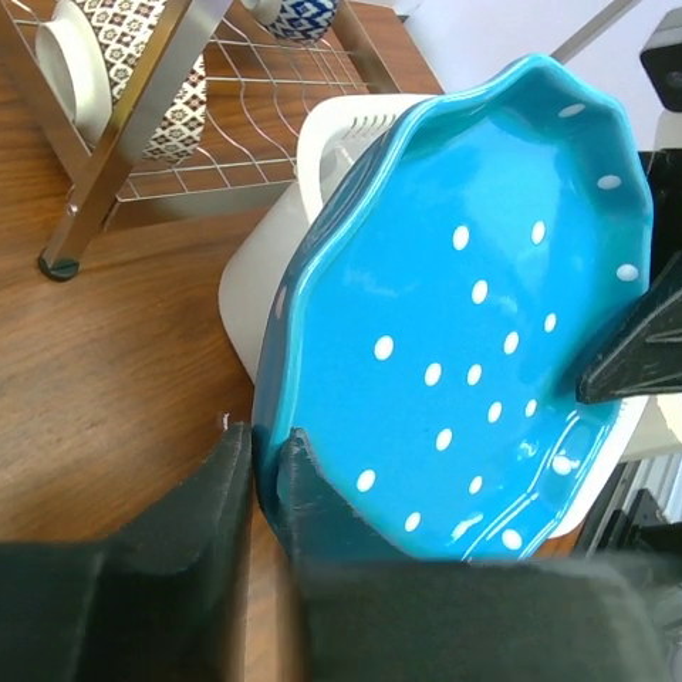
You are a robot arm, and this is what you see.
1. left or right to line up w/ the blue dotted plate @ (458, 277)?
right
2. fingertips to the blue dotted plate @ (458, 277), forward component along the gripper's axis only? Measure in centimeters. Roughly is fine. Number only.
6
